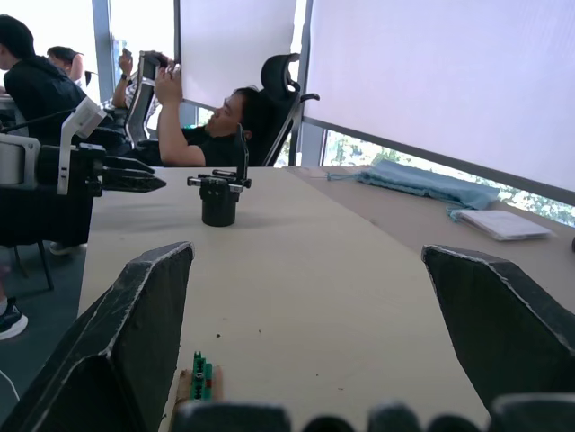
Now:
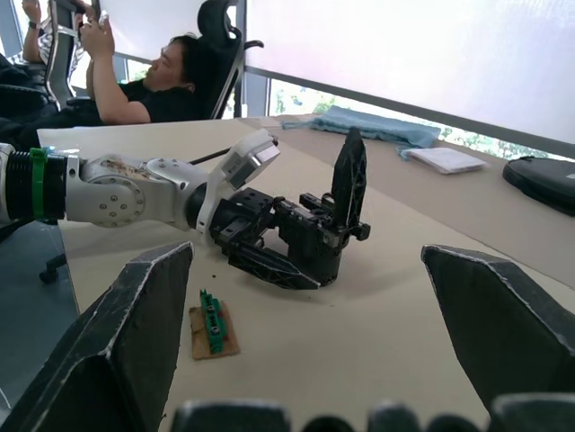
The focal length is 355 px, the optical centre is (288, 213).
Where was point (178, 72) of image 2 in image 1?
[237, 120]
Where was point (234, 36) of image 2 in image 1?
[293, 89]
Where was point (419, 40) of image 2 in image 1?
[479, 97]
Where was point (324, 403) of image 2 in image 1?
out of view
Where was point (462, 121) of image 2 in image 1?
[527, 183]
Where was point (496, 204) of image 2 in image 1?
[561, 282]
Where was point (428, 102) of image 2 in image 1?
[487, 160]
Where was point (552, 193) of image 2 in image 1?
out of view
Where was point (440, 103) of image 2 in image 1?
[501, 163]
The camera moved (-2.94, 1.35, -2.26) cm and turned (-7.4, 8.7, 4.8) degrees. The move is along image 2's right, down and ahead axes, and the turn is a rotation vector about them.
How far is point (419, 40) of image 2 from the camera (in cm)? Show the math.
Same point in image 1: (479, 97)
Lens distortion: small
Without the rotation = (479, 97) rotated by (7.4, -8.7, -4.8) degrees = (410, 40)
Disparity in x = 410 - 419 = -9 px, too small to triangulate
Depth ~ 103.1 cm
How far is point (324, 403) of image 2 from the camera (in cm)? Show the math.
Same point in image 1: out of view, so can't triangulate
Depth ~ 20.5 cm
